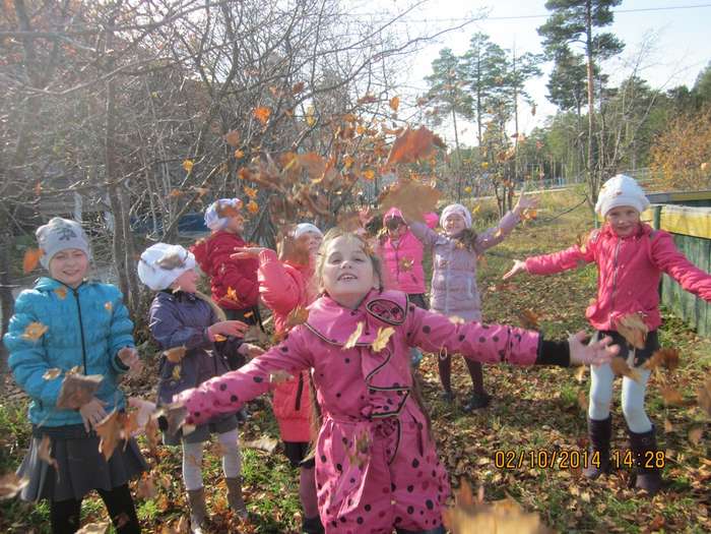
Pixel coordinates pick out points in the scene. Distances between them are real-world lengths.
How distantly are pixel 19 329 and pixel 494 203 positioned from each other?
2105 cm

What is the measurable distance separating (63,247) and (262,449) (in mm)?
2173

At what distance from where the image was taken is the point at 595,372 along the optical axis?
2902 millimetres

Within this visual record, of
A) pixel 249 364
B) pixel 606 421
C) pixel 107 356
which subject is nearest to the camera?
pixel 249 364

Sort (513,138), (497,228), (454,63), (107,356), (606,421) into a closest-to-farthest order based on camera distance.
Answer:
(107,356)
(606,421)
(497,228)
(513,138)
(454,63)

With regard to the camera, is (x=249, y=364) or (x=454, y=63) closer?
(x=249, y=364)

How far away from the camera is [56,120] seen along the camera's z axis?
5273 millimetres

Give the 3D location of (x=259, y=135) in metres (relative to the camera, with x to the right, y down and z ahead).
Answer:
(-1.28, -1.75, 6.78)

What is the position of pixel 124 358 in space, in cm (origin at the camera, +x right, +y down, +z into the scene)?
(-110, 44, 242)

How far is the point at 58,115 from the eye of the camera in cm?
528

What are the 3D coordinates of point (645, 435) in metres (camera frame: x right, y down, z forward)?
(1.64, 0.95, 2.87)

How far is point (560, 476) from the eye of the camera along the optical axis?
3.17 m

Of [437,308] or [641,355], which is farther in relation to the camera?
[437,308]

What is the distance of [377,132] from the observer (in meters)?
8.16

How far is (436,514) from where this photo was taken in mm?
1843

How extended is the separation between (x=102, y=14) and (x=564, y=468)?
4.56 metres

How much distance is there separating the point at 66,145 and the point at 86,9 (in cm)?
230

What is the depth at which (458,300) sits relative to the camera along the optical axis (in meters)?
4.10

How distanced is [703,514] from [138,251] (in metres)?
8.96

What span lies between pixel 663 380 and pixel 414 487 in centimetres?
184

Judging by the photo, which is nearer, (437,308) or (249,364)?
(249,364)

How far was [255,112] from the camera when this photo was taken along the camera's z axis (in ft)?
21.0

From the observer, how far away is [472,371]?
4098 mm
